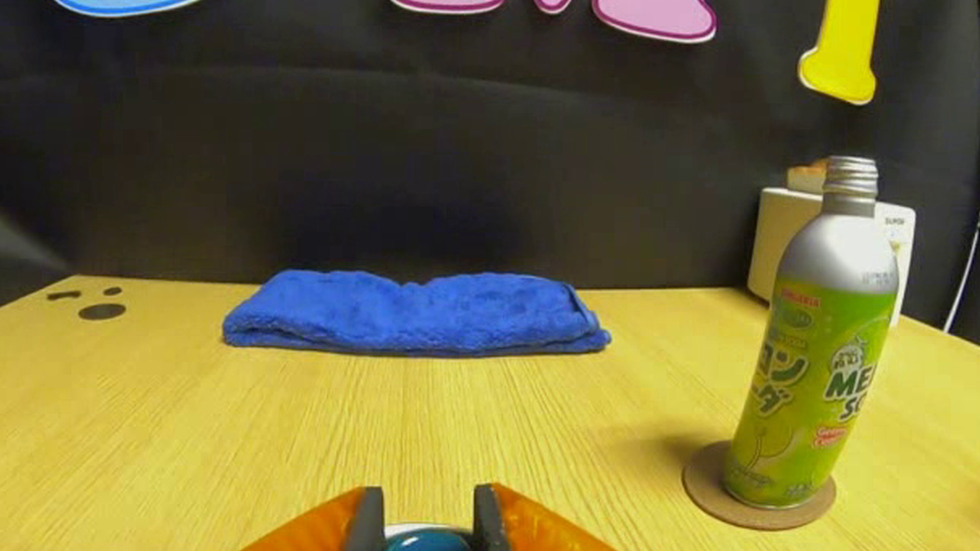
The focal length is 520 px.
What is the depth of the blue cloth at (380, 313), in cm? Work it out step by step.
Physical size ≈ 32.8 cm
Endpoints: (233, 311), (596, 317)
Size in the image = √((596 − 233)² + (317 − 311)²) = 363 px
Distance = focal length × physical size ÷ size in the image = 520 × 32.8 ÷ 363 = 47.0 cm
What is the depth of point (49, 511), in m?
0.171
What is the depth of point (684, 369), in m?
0.399
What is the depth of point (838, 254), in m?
0.172
